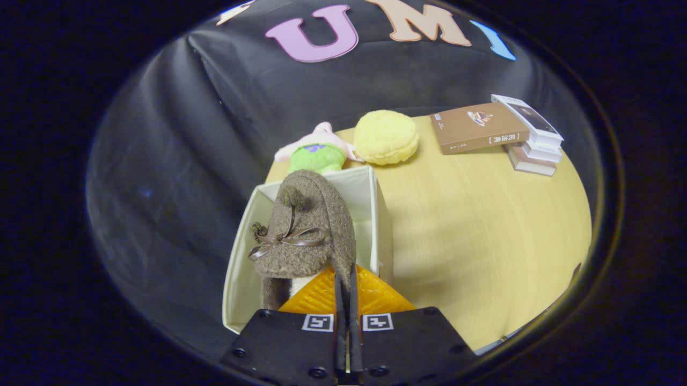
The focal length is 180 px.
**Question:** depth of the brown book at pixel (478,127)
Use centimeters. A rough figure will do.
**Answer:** 32 centimeters.

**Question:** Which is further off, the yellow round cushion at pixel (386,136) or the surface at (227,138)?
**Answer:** The surface at (227,138).

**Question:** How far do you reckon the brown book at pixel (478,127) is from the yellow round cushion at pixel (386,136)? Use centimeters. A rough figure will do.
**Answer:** 25 centimeters.

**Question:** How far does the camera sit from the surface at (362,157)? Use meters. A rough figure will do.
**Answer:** 0.40 meters.

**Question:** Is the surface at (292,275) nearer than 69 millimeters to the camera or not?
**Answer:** No.

